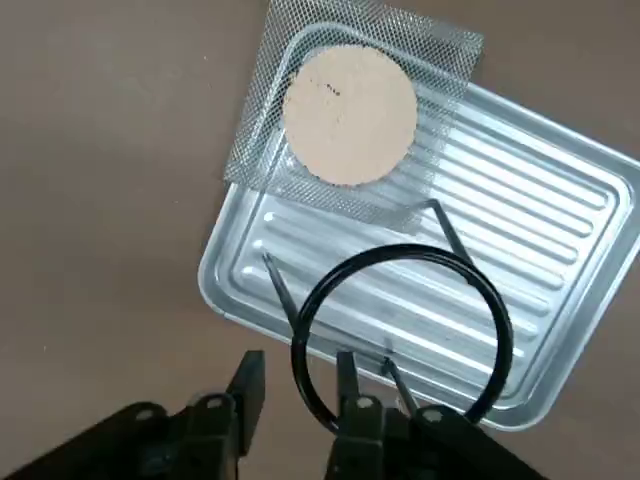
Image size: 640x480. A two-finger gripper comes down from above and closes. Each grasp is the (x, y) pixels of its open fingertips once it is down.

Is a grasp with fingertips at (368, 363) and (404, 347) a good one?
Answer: No

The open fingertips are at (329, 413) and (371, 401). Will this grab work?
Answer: No

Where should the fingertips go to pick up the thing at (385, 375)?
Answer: [[375, 381], [418, 368]]

